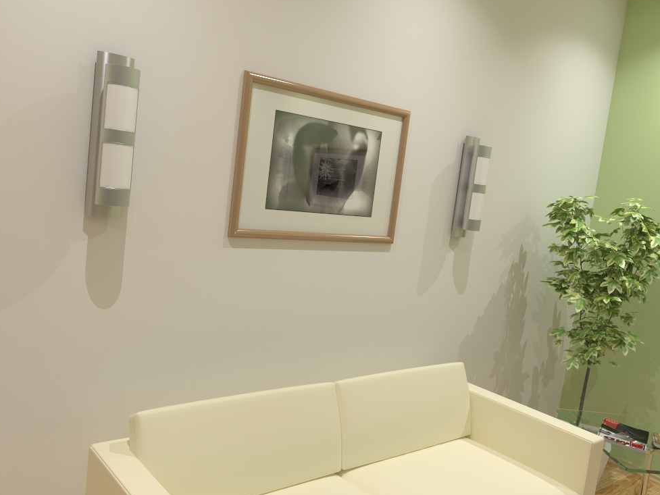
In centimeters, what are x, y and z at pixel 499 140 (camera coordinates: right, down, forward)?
(103, -65, 366)

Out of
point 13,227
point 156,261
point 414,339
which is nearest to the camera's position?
point 13,227

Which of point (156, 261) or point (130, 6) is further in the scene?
point (156, 261)

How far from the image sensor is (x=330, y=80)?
2.77 metres

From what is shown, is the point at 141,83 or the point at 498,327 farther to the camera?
the point at 498,327

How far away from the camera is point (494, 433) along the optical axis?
3.12m

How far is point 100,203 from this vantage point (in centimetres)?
208

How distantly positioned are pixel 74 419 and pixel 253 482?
0.72m

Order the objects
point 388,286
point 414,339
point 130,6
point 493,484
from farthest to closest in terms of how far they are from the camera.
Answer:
point 414,339, point 388,286, point 493,484, point 130,6

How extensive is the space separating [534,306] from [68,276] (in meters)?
3.16

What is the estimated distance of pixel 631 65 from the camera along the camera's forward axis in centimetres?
432

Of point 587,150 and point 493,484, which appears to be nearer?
point 493,484

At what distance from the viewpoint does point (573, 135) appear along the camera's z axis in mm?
4175

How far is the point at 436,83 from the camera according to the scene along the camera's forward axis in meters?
3.23

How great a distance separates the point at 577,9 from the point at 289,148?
249cm

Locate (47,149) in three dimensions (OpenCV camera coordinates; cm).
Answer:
(-97, -34, 206)

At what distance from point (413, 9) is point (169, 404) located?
2.22 metres

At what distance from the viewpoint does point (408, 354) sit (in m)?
3.43

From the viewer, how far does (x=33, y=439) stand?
7.14 ft

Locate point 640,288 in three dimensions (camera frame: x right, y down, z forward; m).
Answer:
(1.87, 0.25, 3.62)

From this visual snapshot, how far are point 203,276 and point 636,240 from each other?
2.71 m

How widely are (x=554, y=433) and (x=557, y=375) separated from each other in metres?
1.83

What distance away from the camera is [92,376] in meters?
2.28
